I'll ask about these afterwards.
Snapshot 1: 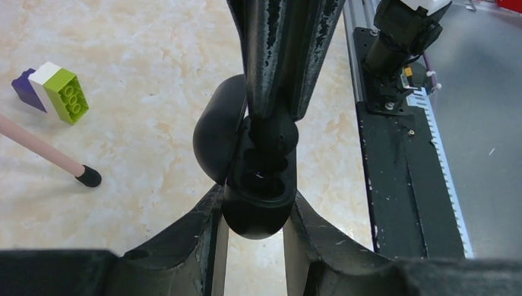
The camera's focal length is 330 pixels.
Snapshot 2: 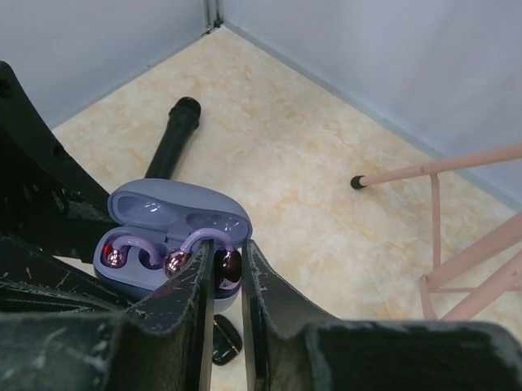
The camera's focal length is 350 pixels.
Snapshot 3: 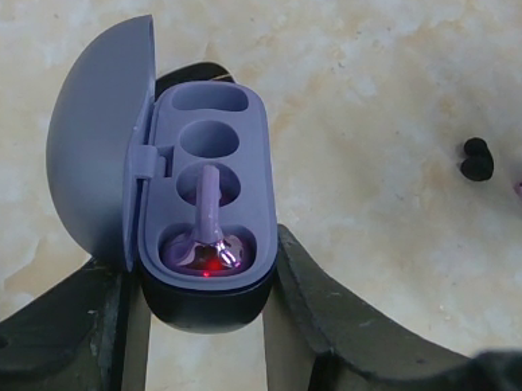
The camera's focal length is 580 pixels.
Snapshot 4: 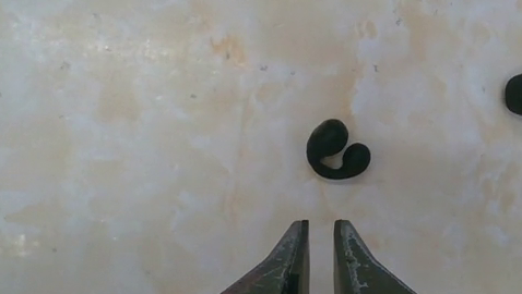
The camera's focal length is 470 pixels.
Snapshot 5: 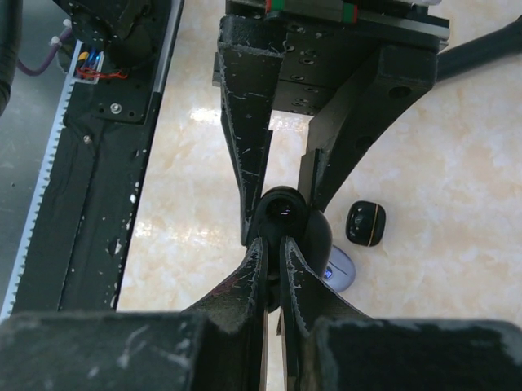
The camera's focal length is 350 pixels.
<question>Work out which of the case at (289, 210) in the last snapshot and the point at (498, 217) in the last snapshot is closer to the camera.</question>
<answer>the case at (289, 210) in the last snapshot</answer>
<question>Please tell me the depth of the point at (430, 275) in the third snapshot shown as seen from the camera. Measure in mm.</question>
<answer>349 millimeters</answer>
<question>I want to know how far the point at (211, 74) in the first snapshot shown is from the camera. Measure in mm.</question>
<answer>496 millimeters</answer>
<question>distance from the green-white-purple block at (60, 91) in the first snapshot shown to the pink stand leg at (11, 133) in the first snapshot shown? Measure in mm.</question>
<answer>98 millimeters</answer>
